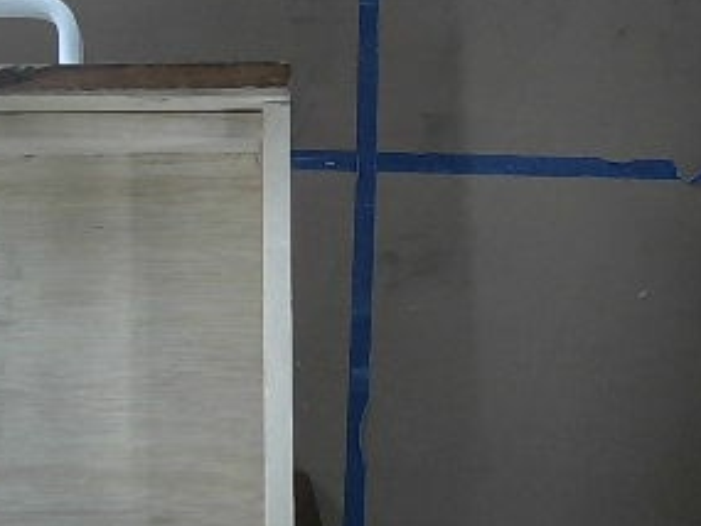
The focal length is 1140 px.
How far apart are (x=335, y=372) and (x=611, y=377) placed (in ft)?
0.446

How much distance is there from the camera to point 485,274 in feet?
1.850

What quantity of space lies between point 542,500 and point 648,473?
0.178 ft

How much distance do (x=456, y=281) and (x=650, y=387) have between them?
4.32 inches

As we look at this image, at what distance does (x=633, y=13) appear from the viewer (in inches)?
22.11

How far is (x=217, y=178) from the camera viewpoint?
16.91 inches

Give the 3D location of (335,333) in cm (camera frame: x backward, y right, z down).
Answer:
(-56.0, -0.7, 3.4)

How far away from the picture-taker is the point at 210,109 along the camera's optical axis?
1.295 feet

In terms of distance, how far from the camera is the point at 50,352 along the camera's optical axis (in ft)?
1.430

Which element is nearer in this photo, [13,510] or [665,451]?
[13,510]

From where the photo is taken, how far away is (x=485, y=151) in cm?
56.0

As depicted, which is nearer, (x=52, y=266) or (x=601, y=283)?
(x=52, y=266)

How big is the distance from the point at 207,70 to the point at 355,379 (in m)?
0.223

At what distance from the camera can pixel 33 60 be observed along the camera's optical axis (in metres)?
0.541

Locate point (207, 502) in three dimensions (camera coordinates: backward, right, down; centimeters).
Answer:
(-44.0, -5.5, 9.2)

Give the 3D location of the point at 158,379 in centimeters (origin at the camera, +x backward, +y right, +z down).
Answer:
(-43.8, -7.4, 4.5)

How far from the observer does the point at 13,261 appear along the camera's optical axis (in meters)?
0.435

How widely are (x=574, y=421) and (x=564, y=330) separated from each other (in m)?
0.045

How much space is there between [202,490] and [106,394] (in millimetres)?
52

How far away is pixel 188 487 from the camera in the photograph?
43.9cm

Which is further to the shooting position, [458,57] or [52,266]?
[458,57]
